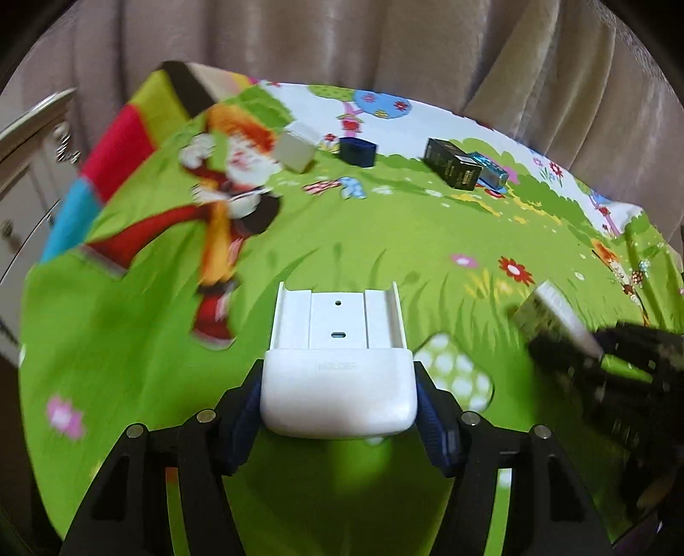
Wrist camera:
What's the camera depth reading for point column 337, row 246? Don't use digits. one hundred eighty-nine millimetres
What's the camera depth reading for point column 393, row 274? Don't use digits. one hundred seventy-seven millimetres
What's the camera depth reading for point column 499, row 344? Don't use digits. one hundred forty-seven millimetres
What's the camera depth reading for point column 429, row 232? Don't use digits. two hundred fifteen millimetres
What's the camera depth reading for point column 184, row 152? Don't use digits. one hundred sixty-seven millimetres
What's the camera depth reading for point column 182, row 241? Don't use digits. one hundred forty-two millimetres
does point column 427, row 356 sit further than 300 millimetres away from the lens no
